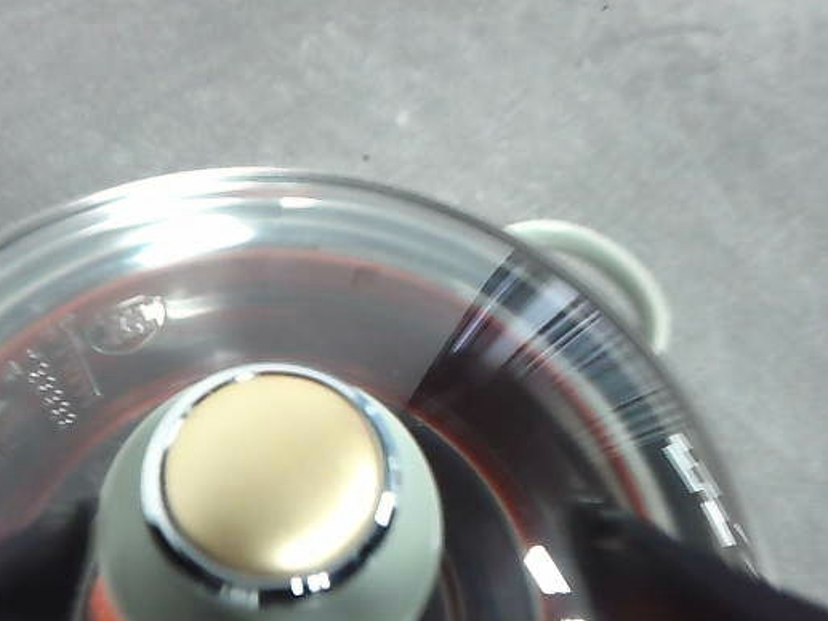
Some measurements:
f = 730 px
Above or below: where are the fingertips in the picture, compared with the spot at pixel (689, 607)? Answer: The fingertips appear above the spot at pixel (689, 607) in the picture.
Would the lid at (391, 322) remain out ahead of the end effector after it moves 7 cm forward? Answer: Yes.
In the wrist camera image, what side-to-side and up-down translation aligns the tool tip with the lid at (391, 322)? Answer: 2.0 cm right and 0.0 cm up should do it.
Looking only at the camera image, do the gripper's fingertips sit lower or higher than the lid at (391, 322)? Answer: The gripper's fingertips are lower in the camera image.
